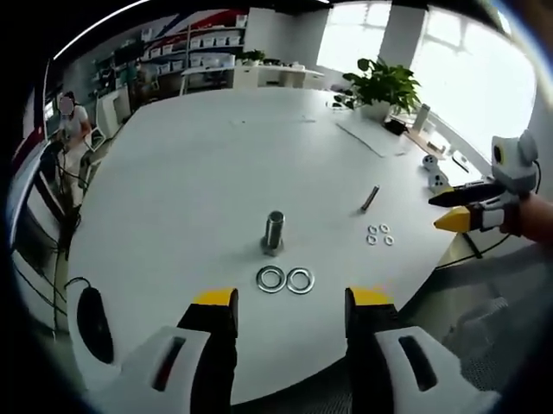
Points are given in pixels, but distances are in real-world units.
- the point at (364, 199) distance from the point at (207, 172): 32 centimetres
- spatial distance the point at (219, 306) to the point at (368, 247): 25 centimetres
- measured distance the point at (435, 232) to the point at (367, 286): 25 centimetres
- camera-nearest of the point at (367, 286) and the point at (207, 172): the point at (367, 286)
